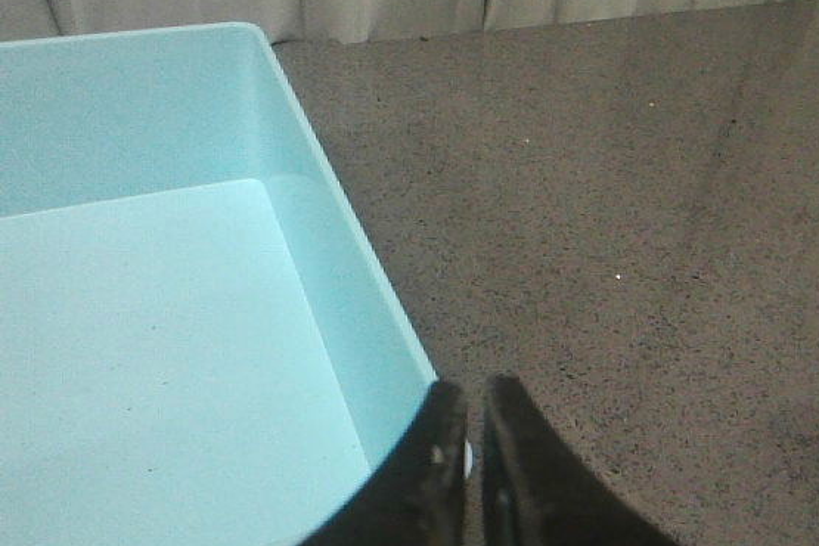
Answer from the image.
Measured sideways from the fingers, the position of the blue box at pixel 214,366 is 12.2 cm left.
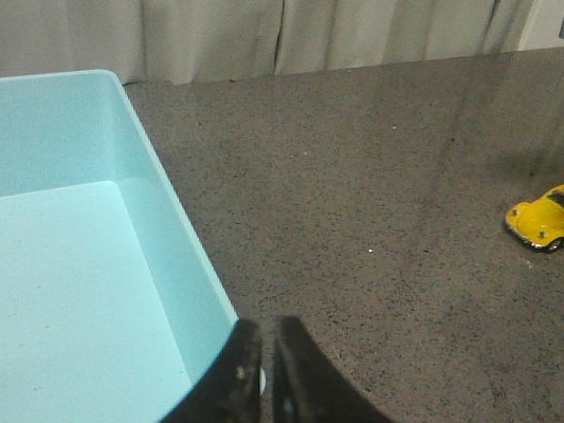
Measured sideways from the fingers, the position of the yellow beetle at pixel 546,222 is 24.0 cm right.
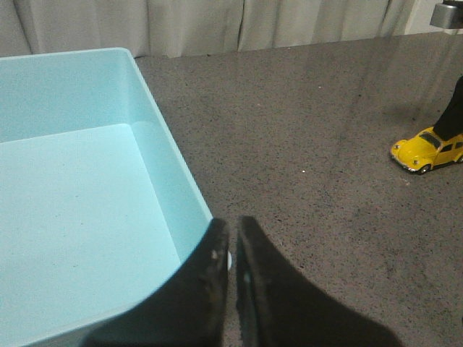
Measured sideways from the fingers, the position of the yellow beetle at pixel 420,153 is 23.5 cm right.
